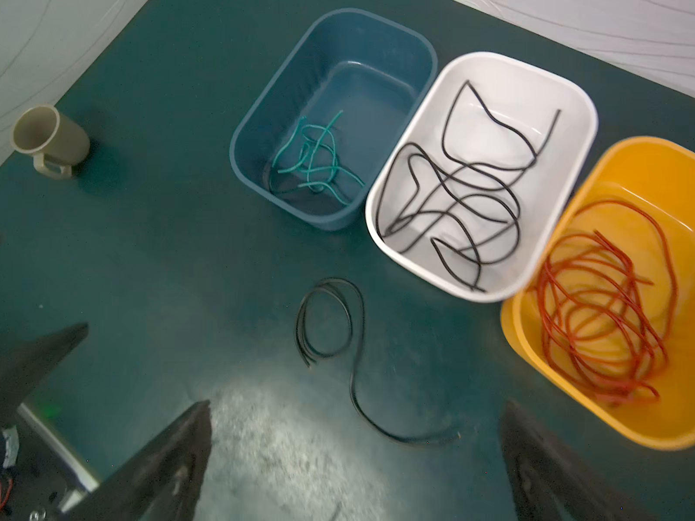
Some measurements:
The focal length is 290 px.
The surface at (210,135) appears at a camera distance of 41.0 centimeters.
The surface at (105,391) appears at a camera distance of 34.9 centimeters.
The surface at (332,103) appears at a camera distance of 39.3 centimeters.
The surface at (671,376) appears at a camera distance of 25.9 centimeters.
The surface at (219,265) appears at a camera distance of 36.5 centimeters.
